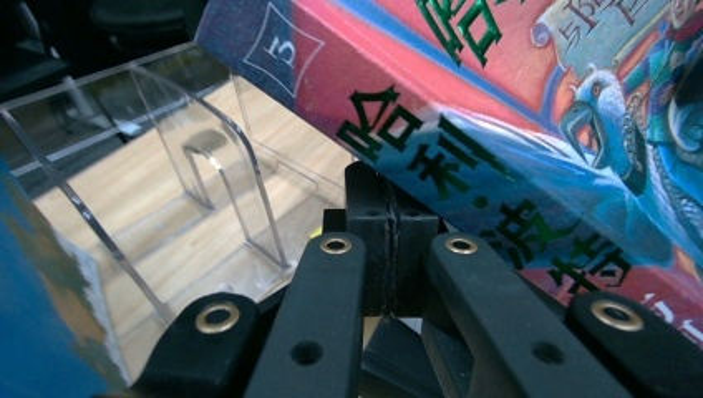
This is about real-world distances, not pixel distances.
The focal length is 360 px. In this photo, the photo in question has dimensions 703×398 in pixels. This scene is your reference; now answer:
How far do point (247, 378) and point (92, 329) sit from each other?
0.675 feet

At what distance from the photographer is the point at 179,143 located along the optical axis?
0.275 m

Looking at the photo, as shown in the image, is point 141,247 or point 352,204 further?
point 141,247

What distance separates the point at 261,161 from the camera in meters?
0.372

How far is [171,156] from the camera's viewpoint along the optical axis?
306 mm

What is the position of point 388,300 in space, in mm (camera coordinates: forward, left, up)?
(95, -10, -27)

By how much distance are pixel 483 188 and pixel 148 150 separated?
1.316ft

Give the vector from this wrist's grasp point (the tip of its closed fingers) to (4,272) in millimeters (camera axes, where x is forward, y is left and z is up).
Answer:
(34, 151, -28)

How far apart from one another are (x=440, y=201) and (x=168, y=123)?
24.1 cm

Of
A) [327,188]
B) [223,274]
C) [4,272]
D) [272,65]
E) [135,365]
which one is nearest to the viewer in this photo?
[272,65]

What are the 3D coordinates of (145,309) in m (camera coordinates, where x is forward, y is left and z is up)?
(0.250, 0.144, -0.077)

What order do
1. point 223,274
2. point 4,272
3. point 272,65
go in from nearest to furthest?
point 272,65 → point 4,272 → point 223,274

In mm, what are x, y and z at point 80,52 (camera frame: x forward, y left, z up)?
(1683, 1279, 695)

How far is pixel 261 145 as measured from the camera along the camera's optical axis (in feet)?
1.294

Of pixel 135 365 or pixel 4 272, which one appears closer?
pixel 4 272

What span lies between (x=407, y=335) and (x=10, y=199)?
231 mm

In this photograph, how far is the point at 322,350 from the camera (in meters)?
0.051

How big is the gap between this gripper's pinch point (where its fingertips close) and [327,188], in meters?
0.228

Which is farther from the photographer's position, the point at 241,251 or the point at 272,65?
the point at 241,251

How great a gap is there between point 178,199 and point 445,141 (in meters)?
0.308

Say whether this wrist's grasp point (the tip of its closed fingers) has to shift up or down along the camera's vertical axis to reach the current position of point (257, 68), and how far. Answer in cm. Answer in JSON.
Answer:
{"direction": "up", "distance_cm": 3.7}

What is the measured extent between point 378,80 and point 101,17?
6.387 feet

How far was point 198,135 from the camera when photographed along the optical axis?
23.4cm

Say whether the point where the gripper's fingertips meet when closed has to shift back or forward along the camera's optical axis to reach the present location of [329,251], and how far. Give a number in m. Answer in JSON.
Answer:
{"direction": "back", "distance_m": 0.035}

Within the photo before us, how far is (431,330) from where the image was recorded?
86mm

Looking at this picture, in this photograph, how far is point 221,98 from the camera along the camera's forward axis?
1.084ft

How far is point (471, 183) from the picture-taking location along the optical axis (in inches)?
3.86
